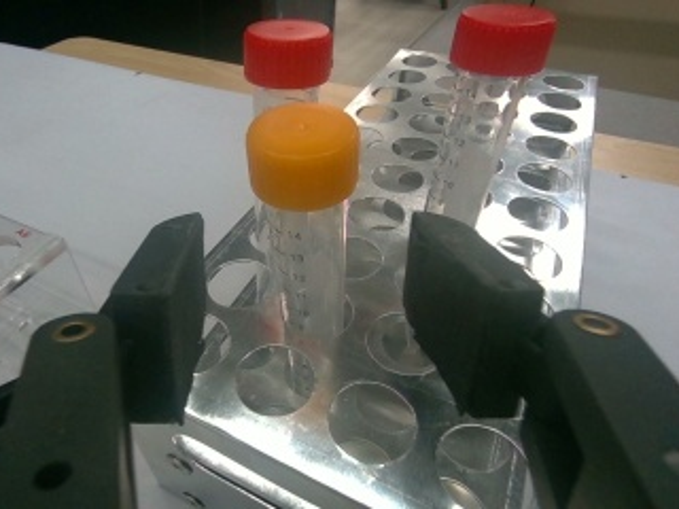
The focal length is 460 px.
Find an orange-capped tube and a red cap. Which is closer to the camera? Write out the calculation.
Orange-capped tube: pixel (302, 132), depth ≈ 8.1 cm
Red cap: pixel (287, 45), depth ≈ 10.2 cm
Depths: 8.1 < 10.2
Closer: orange-capped tube
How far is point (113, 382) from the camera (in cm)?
5.9
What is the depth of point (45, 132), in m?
0.353
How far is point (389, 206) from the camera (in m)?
0.156
